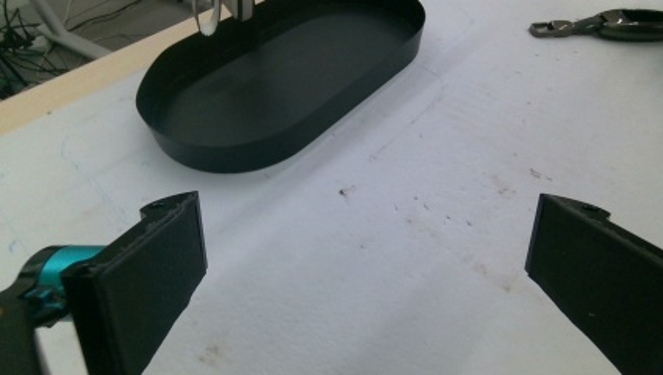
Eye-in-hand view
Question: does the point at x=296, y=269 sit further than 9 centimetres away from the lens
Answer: yes

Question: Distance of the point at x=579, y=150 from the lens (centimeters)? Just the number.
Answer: 27.0

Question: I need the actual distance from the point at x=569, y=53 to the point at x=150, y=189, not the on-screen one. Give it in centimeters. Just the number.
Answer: 41.9

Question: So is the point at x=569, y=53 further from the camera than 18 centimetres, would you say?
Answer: yes

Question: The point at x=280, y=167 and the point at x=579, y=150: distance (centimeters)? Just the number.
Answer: 23.8

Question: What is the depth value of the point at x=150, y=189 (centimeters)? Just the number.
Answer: 24.6

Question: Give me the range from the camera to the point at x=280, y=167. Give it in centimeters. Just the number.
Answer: 25.8

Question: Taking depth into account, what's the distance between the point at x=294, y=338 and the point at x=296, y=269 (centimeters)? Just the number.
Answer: 4.0

